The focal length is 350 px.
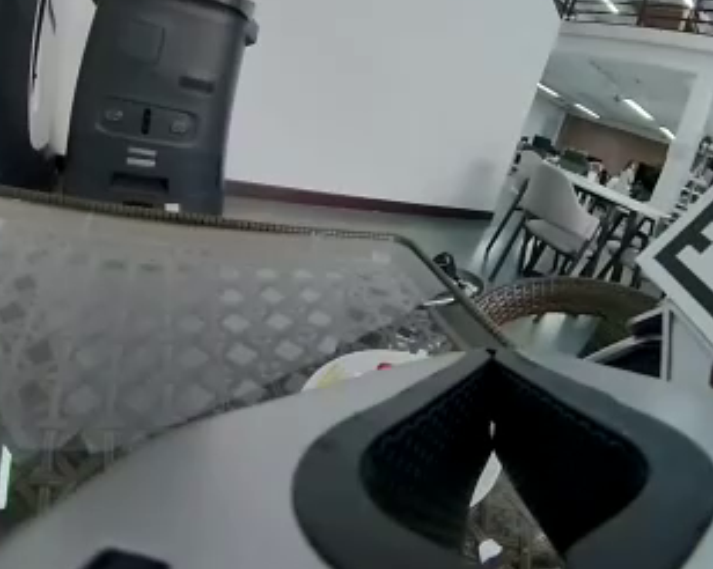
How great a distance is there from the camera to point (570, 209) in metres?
1.354

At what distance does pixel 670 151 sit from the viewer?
2.436 meters

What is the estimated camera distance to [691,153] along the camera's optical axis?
226.0 centimetres

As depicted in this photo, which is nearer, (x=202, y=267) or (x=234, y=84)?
(x=202, y=267)

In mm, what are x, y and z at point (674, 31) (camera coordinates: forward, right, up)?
(2031, 3331, 2671)

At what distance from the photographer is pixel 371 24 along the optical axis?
1690mm

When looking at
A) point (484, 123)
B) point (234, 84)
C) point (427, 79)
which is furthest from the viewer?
point (484, 123)

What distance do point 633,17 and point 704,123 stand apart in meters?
2.147

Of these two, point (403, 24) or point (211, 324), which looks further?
point (403, 24)

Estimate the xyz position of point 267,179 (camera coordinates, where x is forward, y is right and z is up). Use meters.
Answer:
(2.139, -0.559, 0.607)

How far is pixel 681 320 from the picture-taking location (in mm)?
108

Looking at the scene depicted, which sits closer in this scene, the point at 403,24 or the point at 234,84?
the point at 234,84

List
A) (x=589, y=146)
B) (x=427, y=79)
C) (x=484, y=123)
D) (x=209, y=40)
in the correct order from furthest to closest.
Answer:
(x=589, y=146), (x=484, y=123), (x=427, y=79), (x=209, y=40)

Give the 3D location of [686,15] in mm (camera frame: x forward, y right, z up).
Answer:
(2038, 3762, 3109)

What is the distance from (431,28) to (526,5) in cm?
89.7

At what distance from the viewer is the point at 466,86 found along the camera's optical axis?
2.144 metres

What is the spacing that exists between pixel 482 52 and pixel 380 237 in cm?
226.5

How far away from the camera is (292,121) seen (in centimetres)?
195.4

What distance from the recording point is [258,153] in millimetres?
2013

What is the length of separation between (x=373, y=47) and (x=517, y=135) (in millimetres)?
1549

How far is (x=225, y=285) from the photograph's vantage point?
37.8cm

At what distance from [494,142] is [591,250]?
4.775ft

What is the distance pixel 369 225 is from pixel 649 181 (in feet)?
20.595
